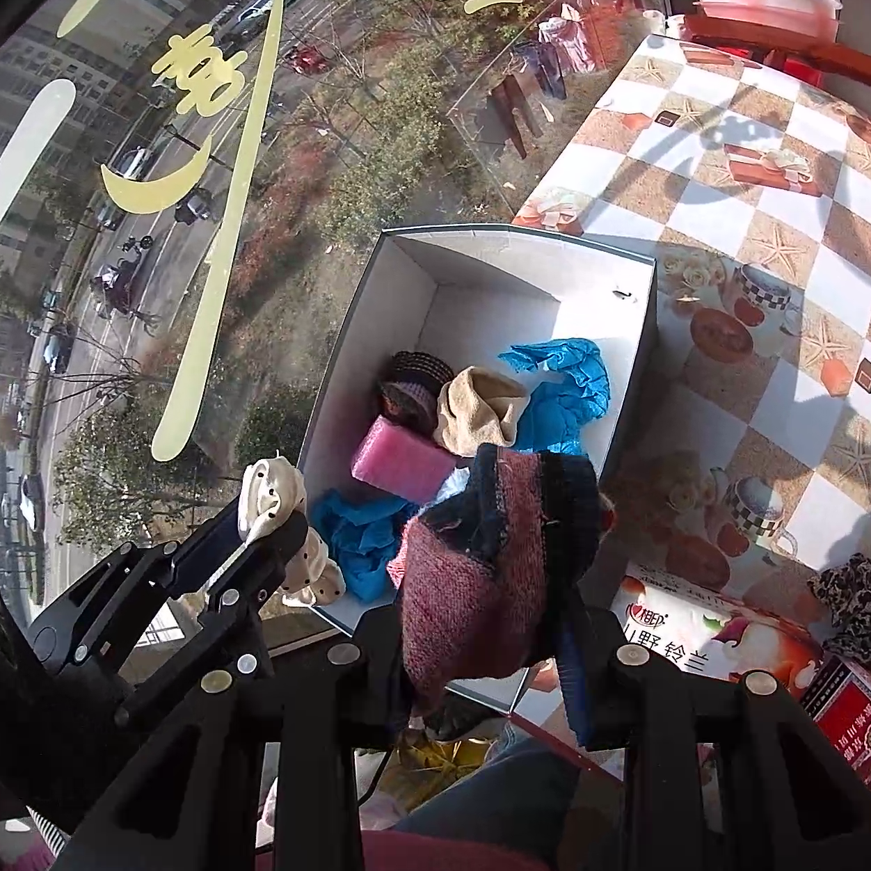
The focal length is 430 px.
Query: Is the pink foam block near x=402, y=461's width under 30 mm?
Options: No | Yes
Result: No
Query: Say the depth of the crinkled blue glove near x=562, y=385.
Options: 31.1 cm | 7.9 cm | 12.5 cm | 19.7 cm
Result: 31.1 cm
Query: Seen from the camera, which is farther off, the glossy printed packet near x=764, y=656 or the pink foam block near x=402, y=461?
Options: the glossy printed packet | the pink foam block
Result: the pink foam block
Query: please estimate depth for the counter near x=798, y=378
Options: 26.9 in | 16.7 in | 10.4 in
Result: 10.4 in
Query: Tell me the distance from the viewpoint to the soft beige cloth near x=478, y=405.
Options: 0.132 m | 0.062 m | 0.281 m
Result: 0.281 m
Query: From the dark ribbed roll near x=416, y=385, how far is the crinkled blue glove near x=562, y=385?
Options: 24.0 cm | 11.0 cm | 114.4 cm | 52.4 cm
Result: 11.0 cm
